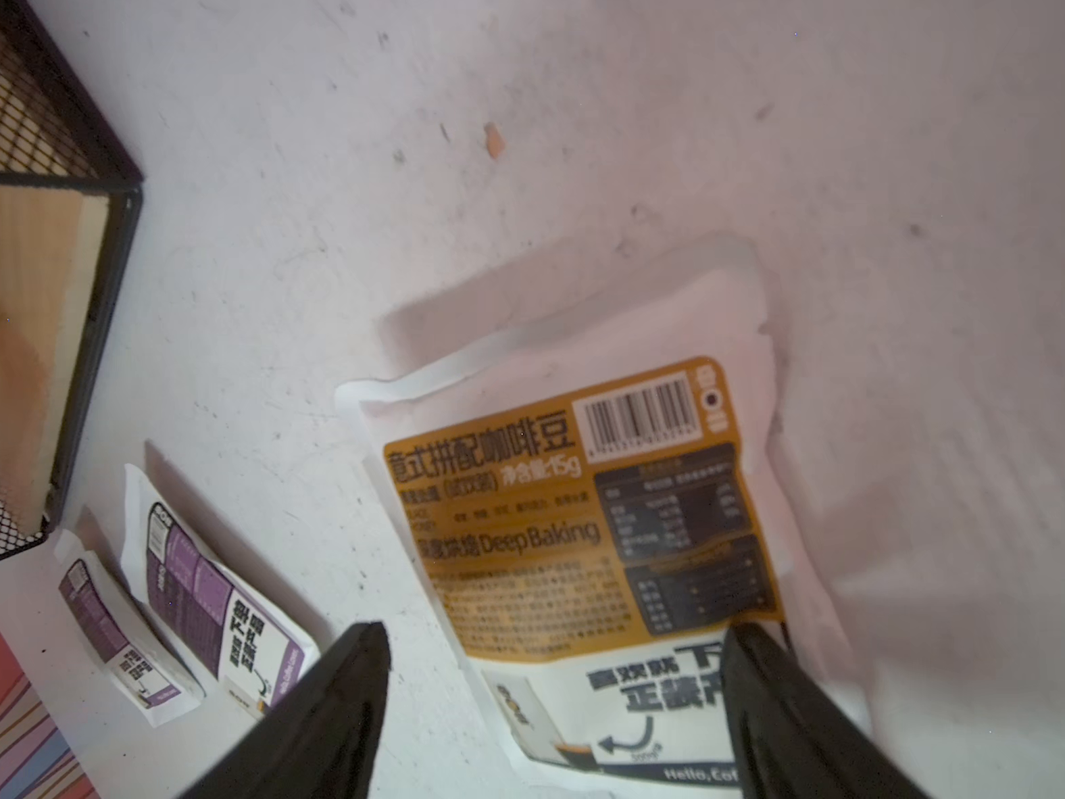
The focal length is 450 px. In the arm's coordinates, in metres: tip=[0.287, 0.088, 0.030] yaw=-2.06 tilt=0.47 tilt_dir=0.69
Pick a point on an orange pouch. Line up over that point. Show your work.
Orange pouch: pixel (567, 522)
Where the gripper would land: (588, 615)
Error right in the picture ≈ -0.006 m
Error up in the picture ≈ 0.020 m
Picture right, in the arm's axes = (cos(yaw), sin(yaw)) = (cos(-2.06), sin(-2.06)) = (-0.470, -0.883)
Picture up, in the arm's axes = (-sin(yaw), cos(yaw)) = (0.883, -0.470)
Move = error right × picture right + error up × picture up = -0.006 × (-0.470, -0.883) + 0.020 × (0.883, -0.470) = (0.020, -0.004) m
Target = tip + move = (0.287, 0.088) + (0.020, -0.004) = (0.307, 0.084) m
Length of the move = √(0.020² + (-0.004)²) = 0.02040 m
Lined up before moving (within 0.02 m)? 0.02040 ≥ 0.02, so no
